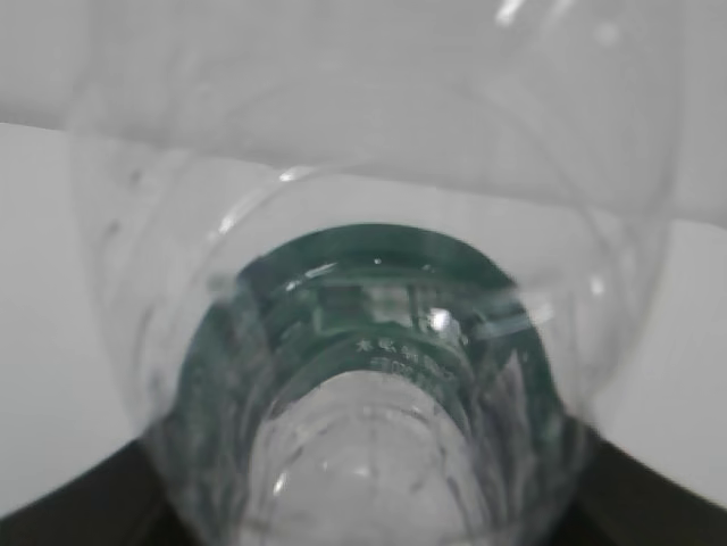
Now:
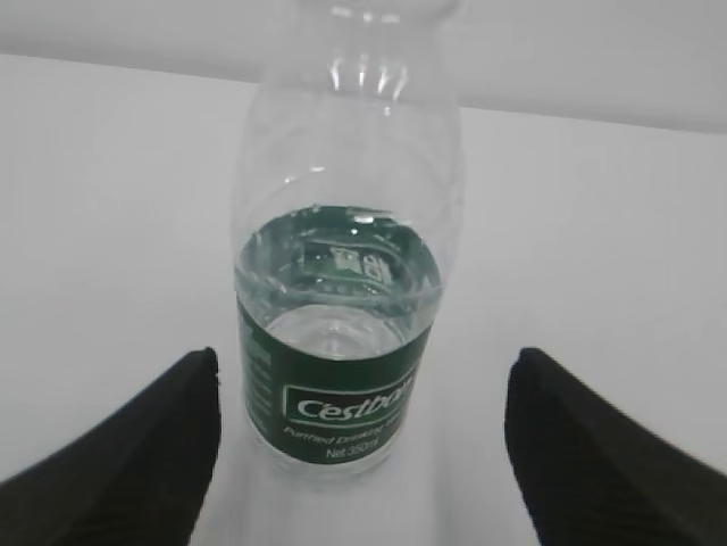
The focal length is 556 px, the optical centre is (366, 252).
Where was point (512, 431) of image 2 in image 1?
on the gripper
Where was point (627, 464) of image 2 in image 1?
on the gripper
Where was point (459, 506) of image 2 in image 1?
out of view
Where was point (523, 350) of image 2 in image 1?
on the gripper
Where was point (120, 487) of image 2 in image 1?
on the gripper
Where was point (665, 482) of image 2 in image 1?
on the gripper
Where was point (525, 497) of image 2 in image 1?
on the gripper
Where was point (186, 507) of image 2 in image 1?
on the gripper
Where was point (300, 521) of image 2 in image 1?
out of view
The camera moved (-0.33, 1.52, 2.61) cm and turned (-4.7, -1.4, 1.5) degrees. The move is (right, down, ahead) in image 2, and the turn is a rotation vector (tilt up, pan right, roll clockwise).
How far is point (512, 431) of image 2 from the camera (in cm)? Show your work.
Same point in image 1: it moves with the camera, so can't triangulate
Estimated depth ≈ 11.7 cm
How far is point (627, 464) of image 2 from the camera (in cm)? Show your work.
Same point in image 1: it moves with the camera, so can't triangulate
Estimated depth ≈ 7.6 cm
